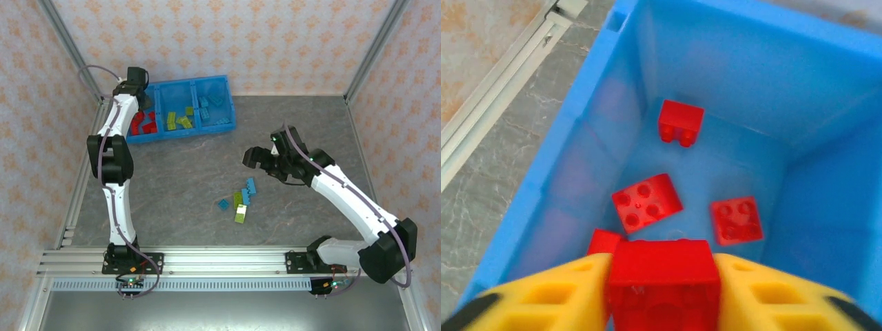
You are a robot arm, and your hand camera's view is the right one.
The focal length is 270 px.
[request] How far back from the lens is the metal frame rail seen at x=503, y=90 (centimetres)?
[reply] 25.9 cm.
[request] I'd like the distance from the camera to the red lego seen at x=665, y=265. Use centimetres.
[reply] 7.9 cm.
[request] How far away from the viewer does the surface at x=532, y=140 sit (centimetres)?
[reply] 23.8 cm.
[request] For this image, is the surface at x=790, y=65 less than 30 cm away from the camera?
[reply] Yes.
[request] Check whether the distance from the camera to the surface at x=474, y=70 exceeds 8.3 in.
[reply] Yes.
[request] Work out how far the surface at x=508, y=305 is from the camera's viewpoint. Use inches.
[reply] 2.3 in.
